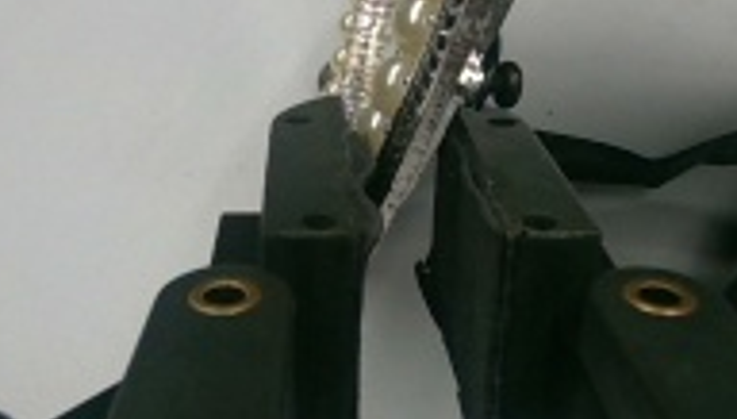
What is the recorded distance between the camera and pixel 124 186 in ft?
0.674

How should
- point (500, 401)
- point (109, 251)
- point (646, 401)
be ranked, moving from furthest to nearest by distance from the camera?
1. point (109, 251)
2. point (500, 401)
3. point (646, 401)

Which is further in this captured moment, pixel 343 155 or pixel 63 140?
pixel 63 140

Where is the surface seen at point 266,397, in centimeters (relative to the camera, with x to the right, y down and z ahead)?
(-0.8, 1.5, 6.6)

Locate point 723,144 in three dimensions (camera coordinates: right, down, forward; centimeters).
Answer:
(7.8, -1.4, 18.6)

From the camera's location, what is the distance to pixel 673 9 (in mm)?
214

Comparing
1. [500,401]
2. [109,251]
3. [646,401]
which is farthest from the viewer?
[109,251]

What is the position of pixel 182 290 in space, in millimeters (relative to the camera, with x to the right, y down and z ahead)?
(-18, 8, 80)

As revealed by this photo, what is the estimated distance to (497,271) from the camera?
3.32 inches

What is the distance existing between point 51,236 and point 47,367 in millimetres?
36

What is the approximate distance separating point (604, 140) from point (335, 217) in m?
0.120

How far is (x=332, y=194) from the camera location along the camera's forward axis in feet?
0.306

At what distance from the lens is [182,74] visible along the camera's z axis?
0.227 m

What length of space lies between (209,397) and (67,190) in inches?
6.17

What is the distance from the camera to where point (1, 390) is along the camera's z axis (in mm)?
175

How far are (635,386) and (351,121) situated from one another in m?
0.059

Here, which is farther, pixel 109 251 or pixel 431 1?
pixel 109 251

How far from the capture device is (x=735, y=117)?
19.1 cm

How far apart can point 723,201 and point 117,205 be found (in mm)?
138

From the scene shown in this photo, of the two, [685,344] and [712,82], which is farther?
[712,82]

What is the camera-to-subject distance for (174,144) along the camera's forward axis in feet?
0.693

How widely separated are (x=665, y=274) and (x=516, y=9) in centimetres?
15.3

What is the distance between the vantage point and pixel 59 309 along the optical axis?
0.186 meters
